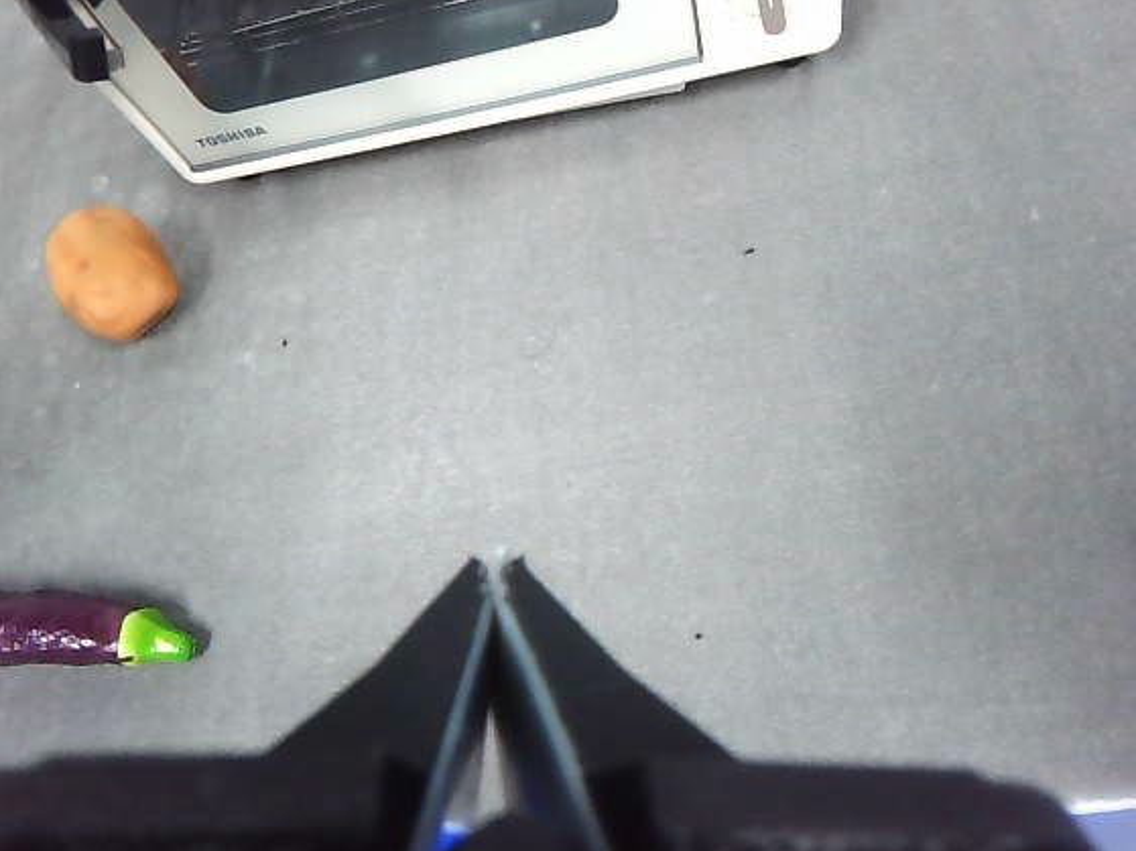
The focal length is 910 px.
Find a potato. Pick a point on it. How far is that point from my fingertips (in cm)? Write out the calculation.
Where the fingertips would meet: at (501, 577), depth ≈ 13.4 cm
Potato: at (112, 277), depth ≈ 48.4 cm
Forward = object depth − fingertip depth = 48.4 − 13.4 = 35.0 cm
Right of the fingertips ≈ -20.5 cm
Down from the fingertips ≈ -9.1 cm
Total distance = √(forward² + right² + down²) = √(35.0² + (-20.5)² + (-9.1)²) = 41.6 cm
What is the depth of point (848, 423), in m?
0.394
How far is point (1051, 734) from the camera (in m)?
0.327
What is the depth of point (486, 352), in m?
0.459
